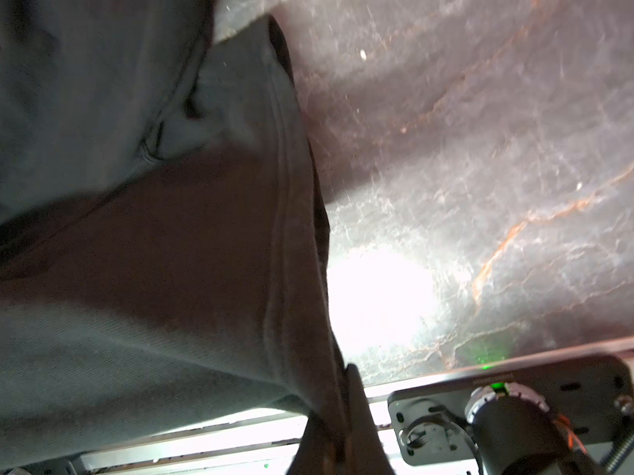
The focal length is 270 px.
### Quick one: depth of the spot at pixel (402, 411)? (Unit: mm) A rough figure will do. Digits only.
265

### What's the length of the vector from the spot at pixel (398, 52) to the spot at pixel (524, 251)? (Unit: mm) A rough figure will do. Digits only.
183

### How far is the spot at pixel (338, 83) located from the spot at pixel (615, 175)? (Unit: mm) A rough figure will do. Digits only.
224

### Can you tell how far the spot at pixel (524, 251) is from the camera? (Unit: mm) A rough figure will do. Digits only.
210

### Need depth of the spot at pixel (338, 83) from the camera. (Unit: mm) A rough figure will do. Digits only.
218

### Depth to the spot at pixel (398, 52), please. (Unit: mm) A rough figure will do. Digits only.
204

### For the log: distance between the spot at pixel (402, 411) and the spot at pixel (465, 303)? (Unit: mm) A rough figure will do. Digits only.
123

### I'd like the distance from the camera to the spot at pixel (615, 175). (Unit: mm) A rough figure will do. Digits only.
187

